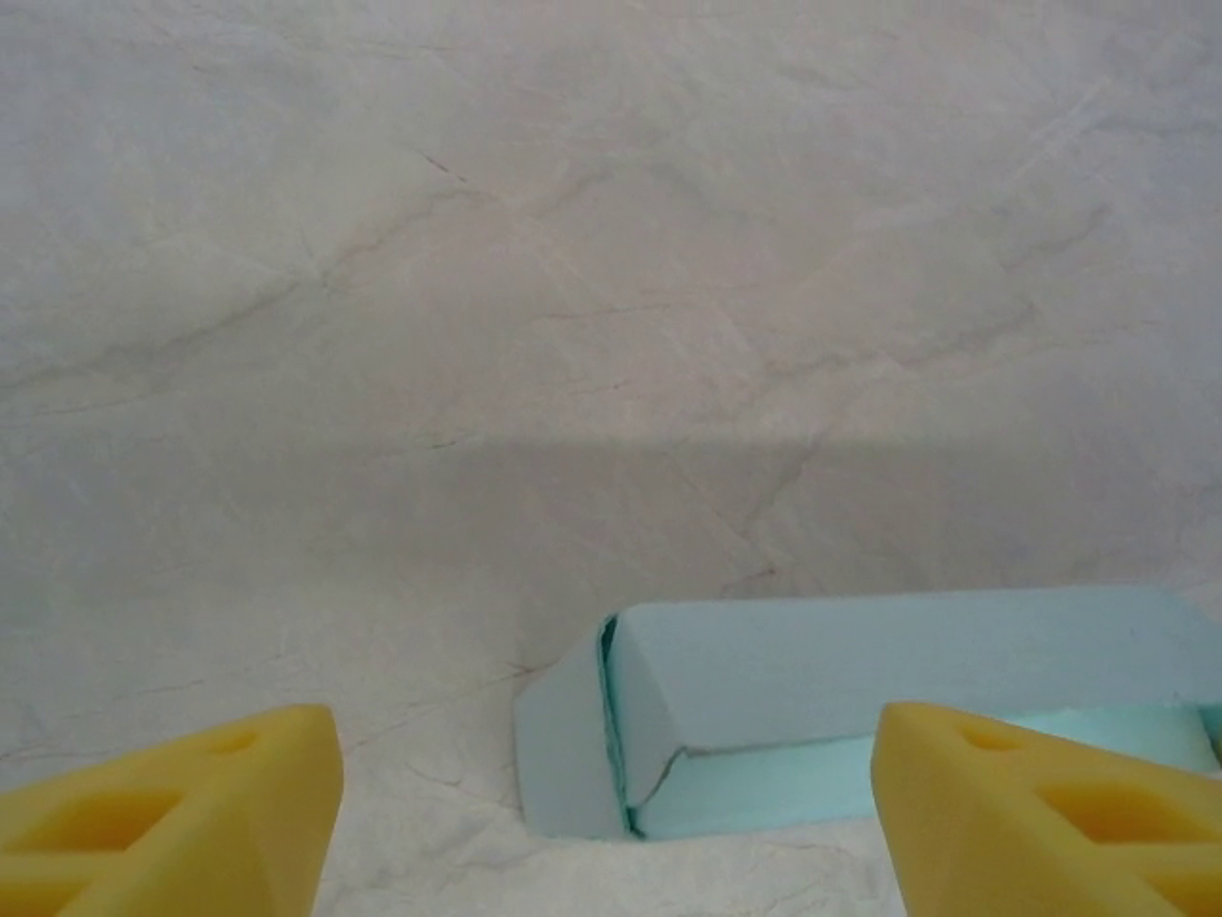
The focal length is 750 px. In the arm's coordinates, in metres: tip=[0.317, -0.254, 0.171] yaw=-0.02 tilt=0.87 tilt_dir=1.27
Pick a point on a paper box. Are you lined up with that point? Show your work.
Paper box: at (697, 717)
Spot straight below the gripper: (453, 750)
Gap right in the picture ~ 0.032 m
Gap up in the picture ~ 0.005 m
Picture right, in the arm's axes = (cos(yaw), sin(yaw)) = (cos(-0.02), sin(-0.02)) = (1.000, -0.020)
Picture up, in the arm's axes = (-sin(yaw), cos(yaw)) = (0.020, 1.000)
Move = gap right * picture right + gap up * picture up = 0.032 * (1.000, -0.020) + 0.005 * (0.020, 1.000) = (0.032, 0.004) m
New position = tip + move = (0.317, -0.254) + (0.032, 0.004) = (0.349, -0.250) m
Length of the move = sqrt(0.032**2 + 0.004**2) = 0.032 m
Lined up (within 0.02 m)? 0.032 >= 0.02, so no
